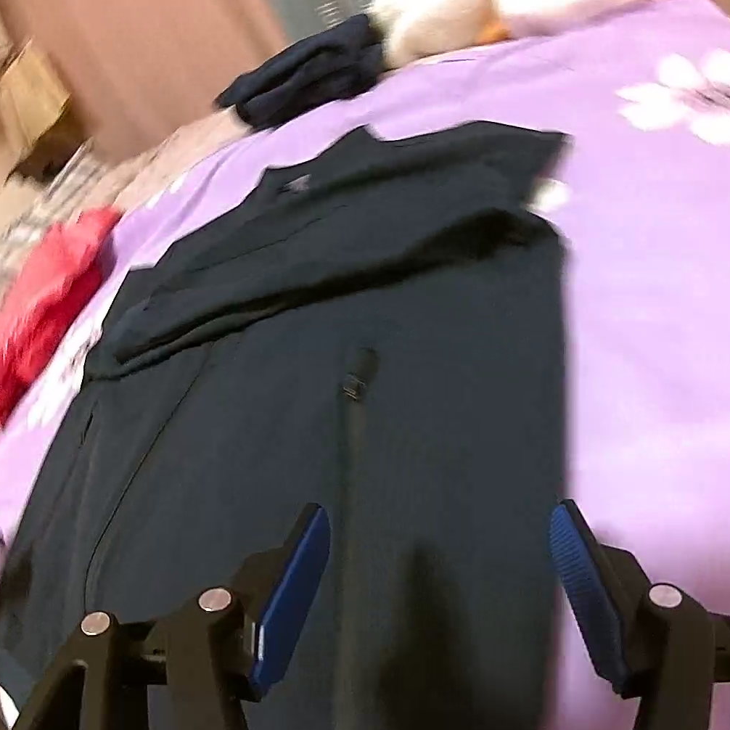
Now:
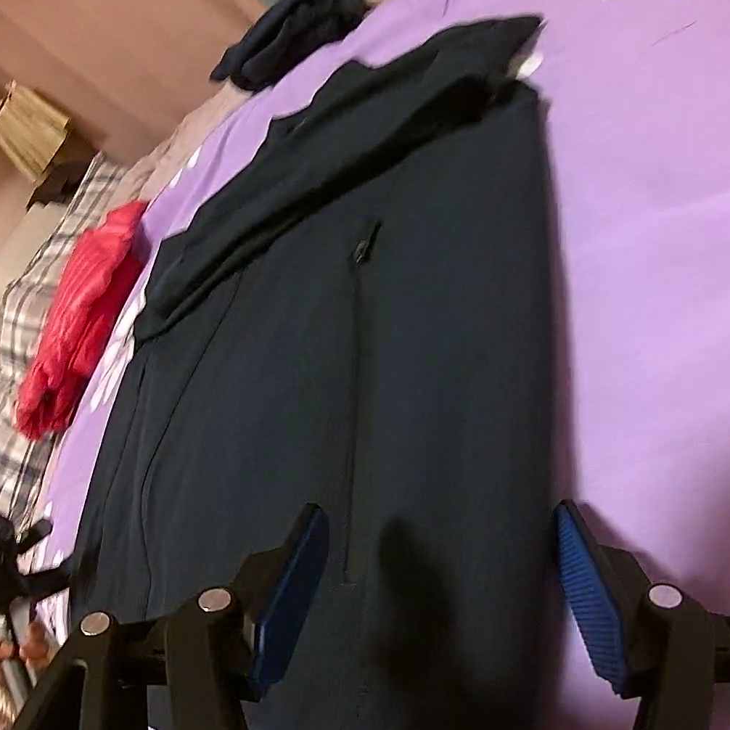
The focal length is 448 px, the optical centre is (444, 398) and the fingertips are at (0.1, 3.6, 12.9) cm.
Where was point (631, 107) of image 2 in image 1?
[659, 286]
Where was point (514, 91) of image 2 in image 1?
[539, 234]
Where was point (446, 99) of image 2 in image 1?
[466, 227]
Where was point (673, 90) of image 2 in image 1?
[702, 273]
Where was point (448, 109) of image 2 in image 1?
[465, 234]
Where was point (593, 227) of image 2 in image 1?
[605, 423]
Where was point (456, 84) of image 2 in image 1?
[479, 216]
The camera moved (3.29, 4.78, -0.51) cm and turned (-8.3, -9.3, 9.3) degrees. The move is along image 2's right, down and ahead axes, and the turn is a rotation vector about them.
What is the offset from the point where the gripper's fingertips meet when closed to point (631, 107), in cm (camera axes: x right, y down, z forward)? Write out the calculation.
In image 1: (659, 286)
Lens distortion: too large to triangulate
Depth: about 19.0 cm
Right of the camera: about 10.2 cm
Down from the camera: about -15.9 cm
From the fingertips = (right, down, depth) - fingertips = (10.2, -15.9, 19.0) - (0.1, 3.6, 12.9) = (10.1, -19.5, 6.1) cm
If I closed now, would that point be between the fingertips? no
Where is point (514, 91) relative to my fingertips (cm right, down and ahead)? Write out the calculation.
In image 1: (539, 234)
Lens distortion: too large to triangulate
Depth: about 22.9 cm
Right of the camera: about 4.4 cm
Down from the camera: about -19.2 cm
From the fingertips = (right, down, depth) - fingertips = (4.4, -19.2, 22.9) - (0.1, 3.6, 12.9) = (4.3, -22.8, 10.0) cm
If I closed now, would that point be between the fingertips? no
